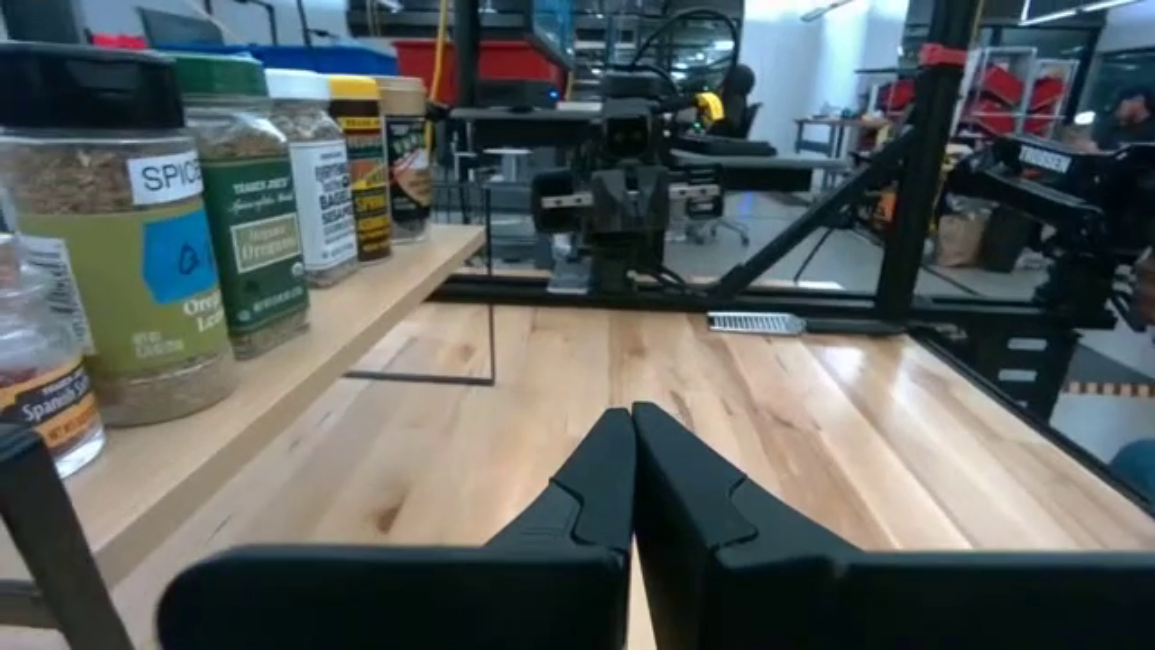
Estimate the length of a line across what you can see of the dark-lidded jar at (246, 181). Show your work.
True size: about 10.7 cm
Edge pixels: (222, 56), (279, 343)
Apparent size = sqrt((279 - 222)^2 + (343 - 56)^2) = 293 px
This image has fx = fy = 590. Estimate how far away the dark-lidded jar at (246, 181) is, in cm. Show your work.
Distance = focal length * true size / apparent size = 590 * 10.7 / 293 = 21.5 cm
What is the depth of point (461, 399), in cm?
51.9
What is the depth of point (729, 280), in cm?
77.1
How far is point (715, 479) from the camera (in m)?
0.073
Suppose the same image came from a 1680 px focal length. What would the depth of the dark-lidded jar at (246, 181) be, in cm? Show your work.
Distance = focal length * true size / apparent size = 1680 * 10.7 / 293 = 61.4 cm
